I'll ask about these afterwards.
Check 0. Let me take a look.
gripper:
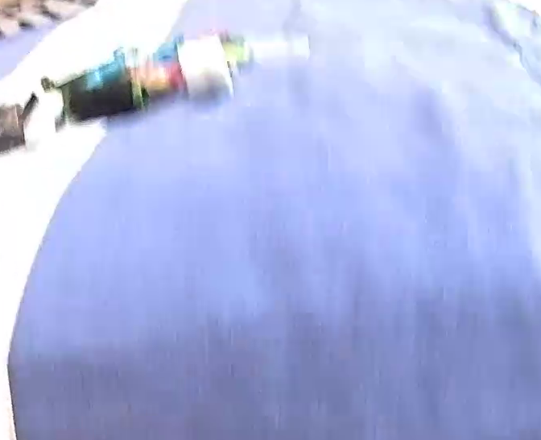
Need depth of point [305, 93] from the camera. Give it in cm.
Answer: 27.0
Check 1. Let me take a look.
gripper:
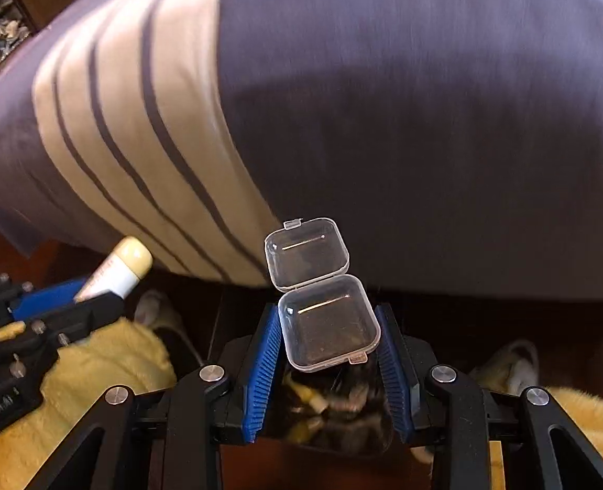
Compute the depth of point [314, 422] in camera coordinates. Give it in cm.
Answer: 43.9
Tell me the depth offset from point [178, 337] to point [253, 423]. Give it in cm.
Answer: -43.4
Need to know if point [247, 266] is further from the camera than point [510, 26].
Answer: yes
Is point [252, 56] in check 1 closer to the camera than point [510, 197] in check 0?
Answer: yes
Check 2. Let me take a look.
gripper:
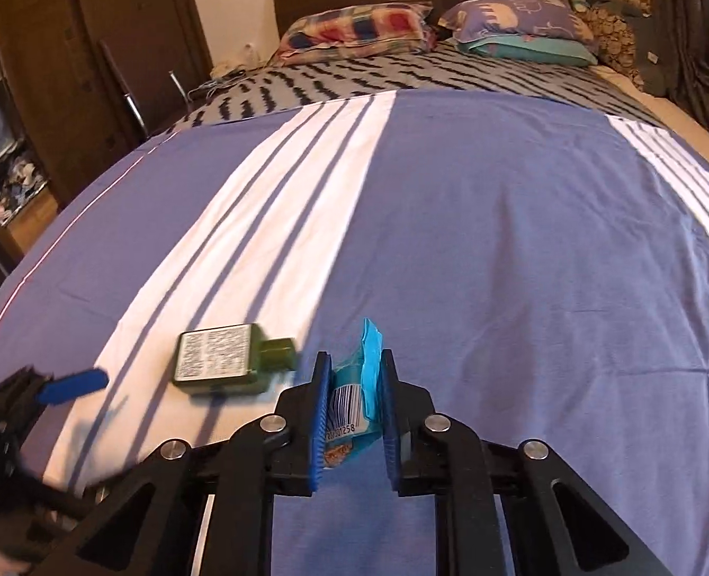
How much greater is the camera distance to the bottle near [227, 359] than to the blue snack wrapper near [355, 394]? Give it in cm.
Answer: 7.7
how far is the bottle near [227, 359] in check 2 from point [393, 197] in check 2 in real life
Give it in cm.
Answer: 21.2
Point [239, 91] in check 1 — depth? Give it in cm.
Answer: 13.1
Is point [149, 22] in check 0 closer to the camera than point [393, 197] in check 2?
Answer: no
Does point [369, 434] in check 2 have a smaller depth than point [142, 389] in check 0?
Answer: yes
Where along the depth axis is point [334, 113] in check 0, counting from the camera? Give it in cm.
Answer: 24.3
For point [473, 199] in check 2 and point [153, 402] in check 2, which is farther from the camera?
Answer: point [473, 199] in check 2
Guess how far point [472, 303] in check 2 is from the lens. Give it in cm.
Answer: 20.6
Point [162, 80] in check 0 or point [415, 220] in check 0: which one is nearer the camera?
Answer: point [415, 220] in check 0
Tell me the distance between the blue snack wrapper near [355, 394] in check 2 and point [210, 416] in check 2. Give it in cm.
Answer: 12.8
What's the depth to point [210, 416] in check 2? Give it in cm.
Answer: 17.9
